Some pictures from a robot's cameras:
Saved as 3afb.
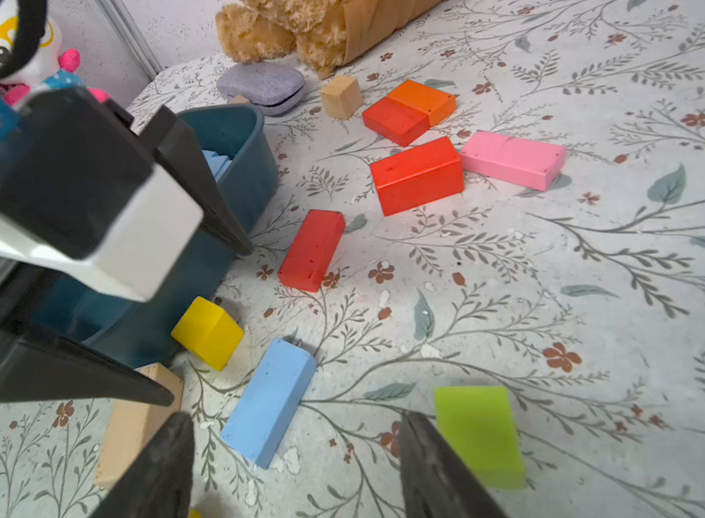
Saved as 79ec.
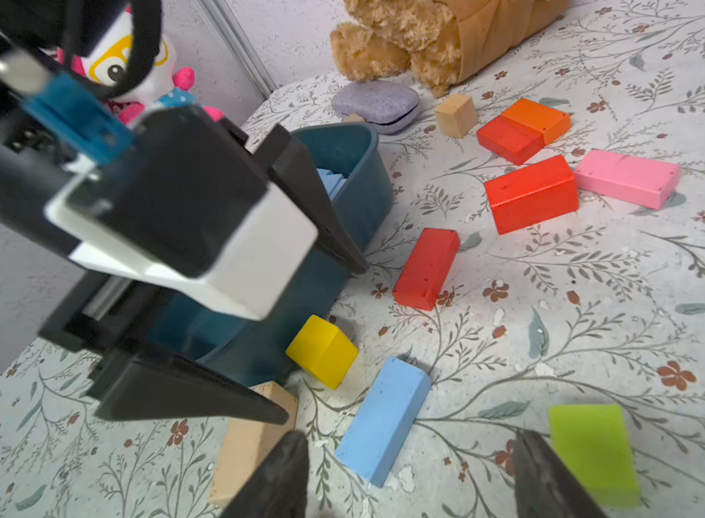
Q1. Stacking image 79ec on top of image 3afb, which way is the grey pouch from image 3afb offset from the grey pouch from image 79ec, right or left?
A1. left

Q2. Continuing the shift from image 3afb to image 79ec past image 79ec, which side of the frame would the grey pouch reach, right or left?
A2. right

